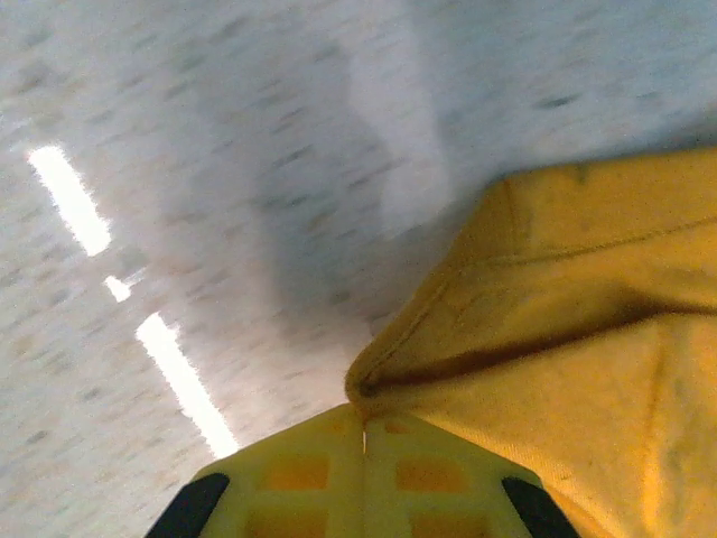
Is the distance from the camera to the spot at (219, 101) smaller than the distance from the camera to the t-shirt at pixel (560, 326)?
yes

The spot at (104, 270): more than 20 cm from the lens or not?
no

